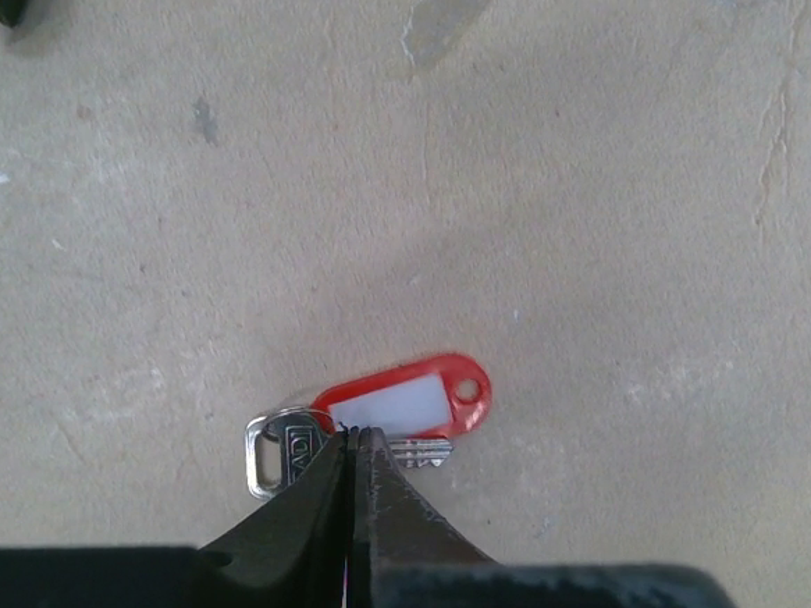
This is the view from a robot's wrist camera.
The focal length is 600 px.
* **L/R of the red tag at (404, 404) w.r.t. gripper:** Right
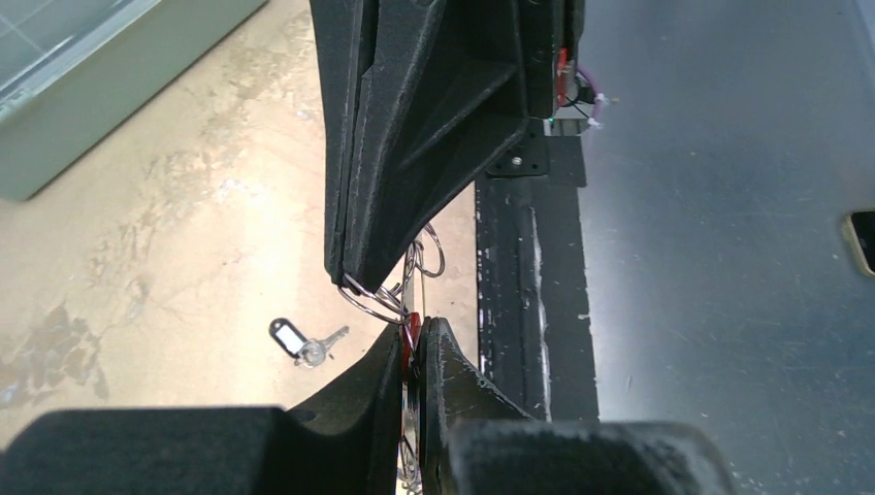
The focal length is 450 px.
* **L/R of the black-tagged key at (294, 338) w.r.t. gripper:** Left
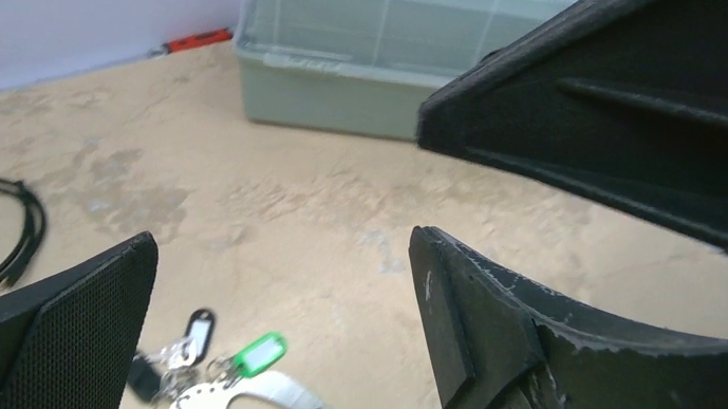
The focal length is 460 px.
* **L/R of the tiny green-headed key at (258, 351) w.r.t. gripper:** Left
